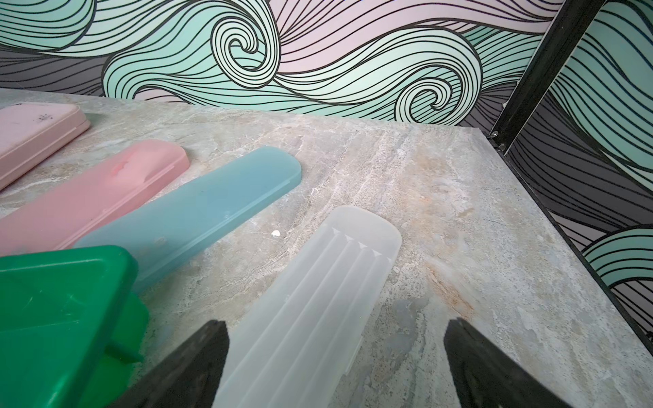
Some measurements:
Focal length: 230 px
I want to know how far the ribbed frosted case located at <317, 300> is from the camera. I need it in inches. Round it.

It's roughly 7 in from the lens.

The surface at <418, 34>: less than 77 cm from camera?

Yes

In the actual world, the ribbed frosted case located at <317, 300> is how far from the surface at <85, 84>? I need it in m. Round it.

It comes to 0.59 m.

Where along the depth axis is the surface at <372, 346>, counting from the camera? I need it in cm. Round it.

Roughly 16 cm from the viewpoint.

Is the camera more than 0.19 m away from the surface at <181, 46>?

Yes

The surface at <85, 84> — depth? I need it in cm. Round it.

Roughly 44 cm from the viewpoint.

